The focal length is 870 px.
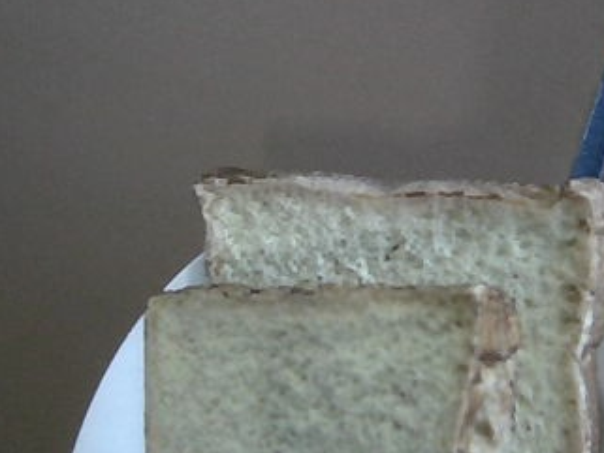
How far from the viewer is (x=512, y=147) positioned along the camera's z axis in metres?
0.248

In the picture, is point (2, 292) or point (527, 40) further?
point (2, 292)

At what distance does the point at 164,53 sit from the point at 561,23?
0.474 feet

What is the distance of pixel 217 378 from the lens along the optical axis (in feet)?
0.666

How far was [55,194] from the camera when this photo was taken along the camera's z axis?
1.093 ft

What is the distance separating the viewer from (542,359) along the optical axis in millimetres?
186

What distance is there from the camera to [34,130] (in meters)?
0.343

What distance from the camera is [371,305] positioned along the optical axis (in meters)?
0.185

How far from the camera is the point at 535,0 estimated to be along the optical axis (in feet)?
0.818

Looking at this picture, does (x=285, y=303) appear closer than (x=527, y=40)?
Yes

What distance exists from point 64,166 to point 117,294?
0.188 ft

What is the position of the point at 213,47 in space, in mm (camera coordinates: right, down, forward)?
(-31, -63, 306)

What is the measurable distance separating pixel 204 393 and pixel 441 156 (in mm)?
102

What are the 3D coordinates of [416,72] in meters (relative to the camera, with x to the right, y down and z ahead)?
(0.036, -0.048, 0.266)

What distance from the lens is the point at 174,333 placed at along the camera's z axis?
0.208 metres

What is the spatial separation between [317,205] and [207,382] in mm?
48

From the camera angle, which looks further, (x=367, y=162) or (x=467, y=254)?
(x=367, y=162)

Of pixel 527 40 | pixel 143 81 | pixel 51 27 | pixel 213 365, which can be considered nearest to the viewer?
pixel 213 365

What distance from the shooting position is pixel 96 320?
1.023ft

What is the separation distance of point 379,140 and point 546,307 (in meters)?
0.098

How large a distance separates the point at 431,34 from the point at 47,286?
16.5cm

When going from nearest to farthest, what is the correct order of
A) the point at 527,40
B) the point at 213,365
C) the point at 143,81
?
the point at 213,365
the point at 527,40
the point at 143,81

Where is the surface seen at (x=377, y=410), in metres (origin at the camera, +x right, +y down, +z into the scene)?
(0.016, 0.038, 0.184)
